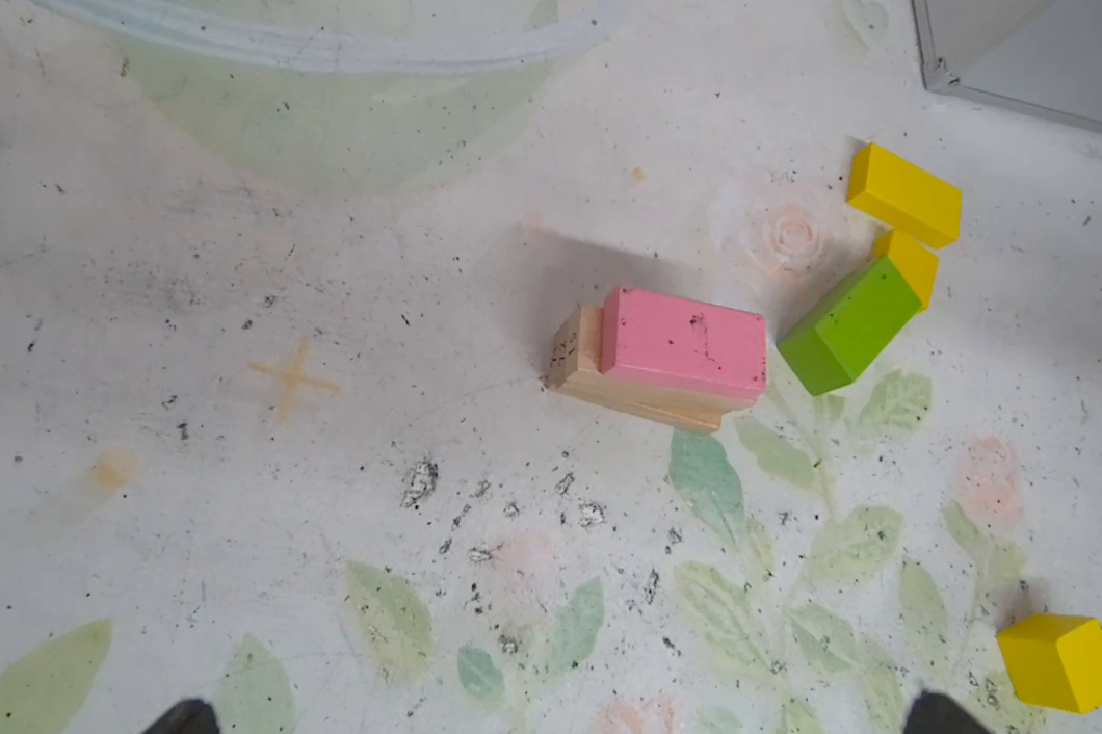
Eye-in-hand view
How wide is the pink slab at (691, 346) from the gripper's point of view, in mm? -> Approximately 31mm.
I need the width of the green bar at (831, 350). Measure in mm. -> About 34mm across.
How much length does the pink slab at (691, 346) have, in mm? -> About 63mm.
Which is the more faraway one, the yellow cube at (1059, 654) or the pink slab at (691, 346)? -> The yellow cube is the farther one.
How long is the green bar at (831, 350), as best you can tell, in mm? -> 66mm or so.
